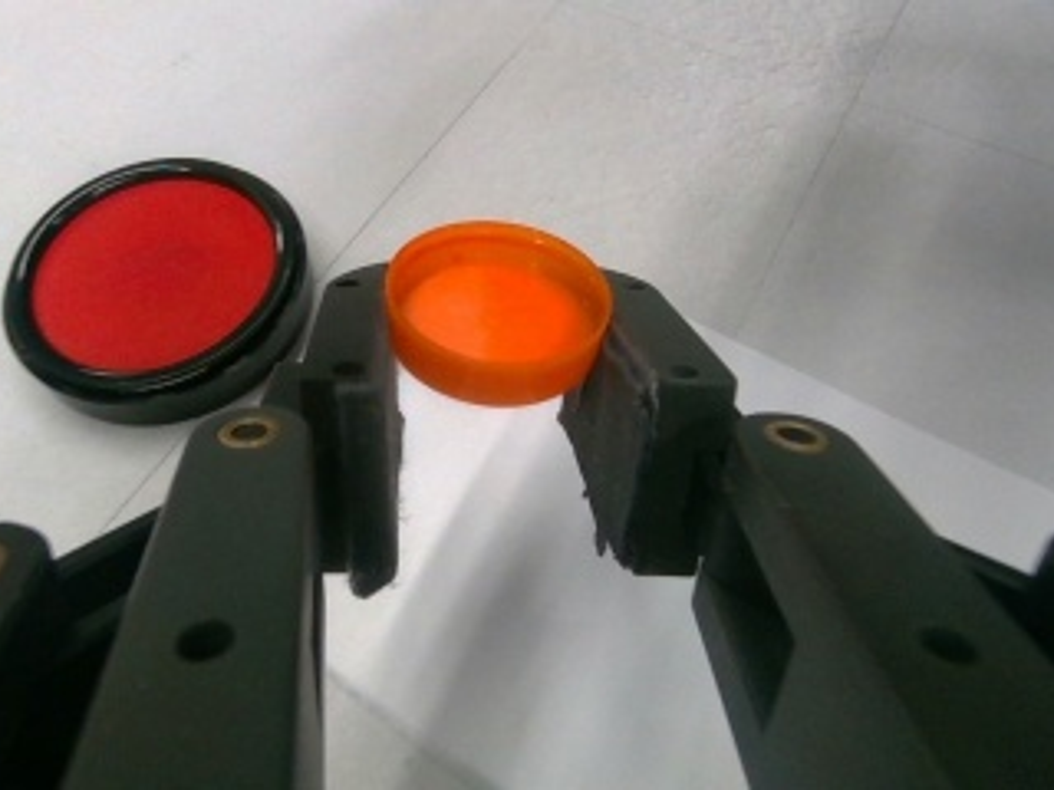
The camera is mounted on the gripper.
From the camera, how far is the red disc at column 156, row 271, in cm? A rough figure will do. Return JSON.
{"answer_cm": 16}
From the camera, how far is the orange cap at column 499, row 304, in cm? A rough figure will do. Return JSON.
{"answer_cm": 8}
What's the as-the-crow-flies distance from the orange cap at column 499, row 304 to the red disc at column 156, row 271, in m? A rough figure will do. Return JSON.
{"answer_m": 0.11}
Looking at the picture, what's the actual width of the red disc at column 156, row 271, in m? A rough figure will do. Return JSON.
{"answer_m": 0.06}
